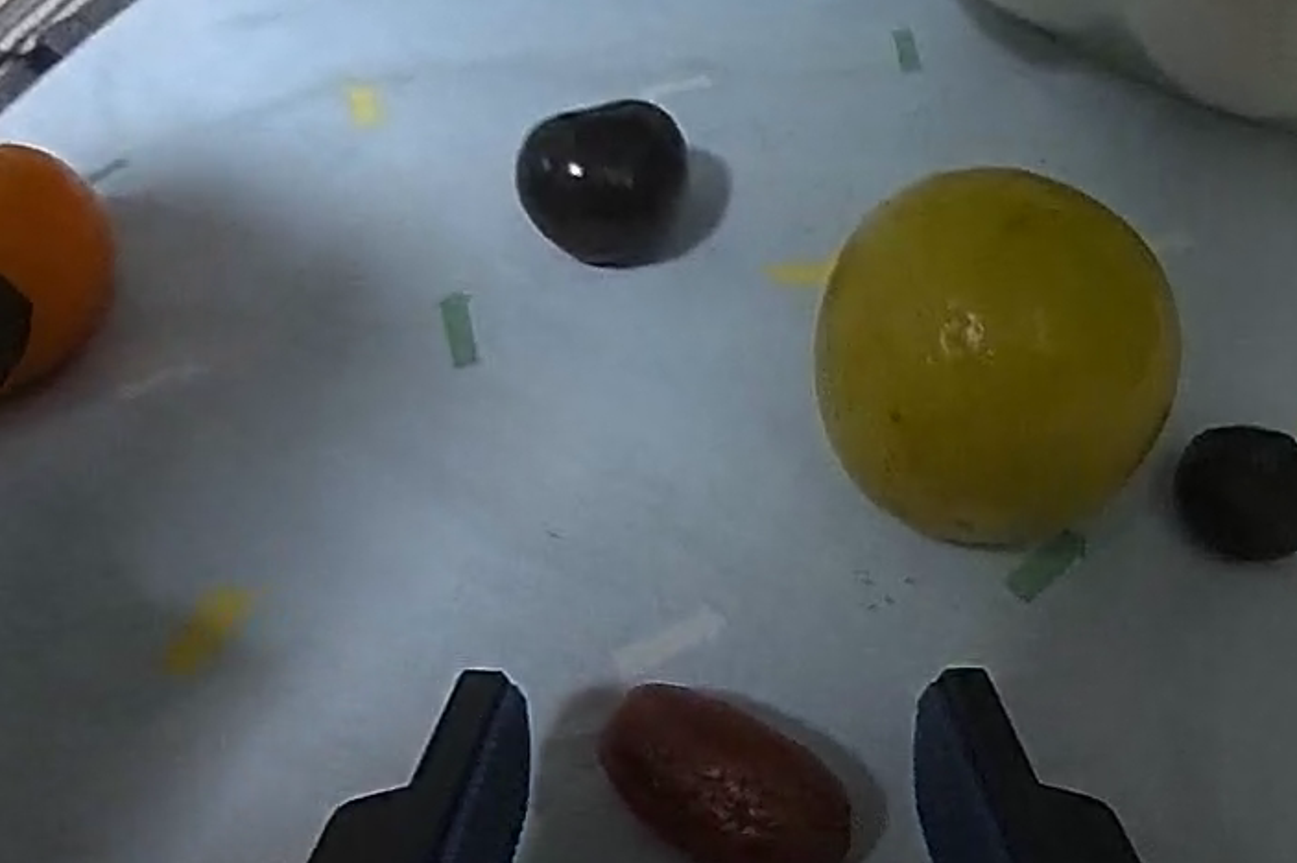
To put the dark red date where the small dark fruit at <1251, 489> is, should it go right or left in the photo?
right
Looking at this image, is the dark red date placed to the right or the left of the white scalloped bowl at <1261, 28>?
left
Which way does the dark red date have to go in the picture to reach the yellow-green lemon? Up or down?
up
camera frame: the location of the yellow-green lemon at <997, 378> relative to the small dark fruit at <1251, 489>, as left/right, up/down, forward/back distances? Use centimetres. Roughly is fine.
left: 4 centimetres, then up: 2 centimetres, then back: 2 centimetres
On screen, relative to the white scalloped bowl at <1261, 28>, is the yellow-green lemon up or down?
down
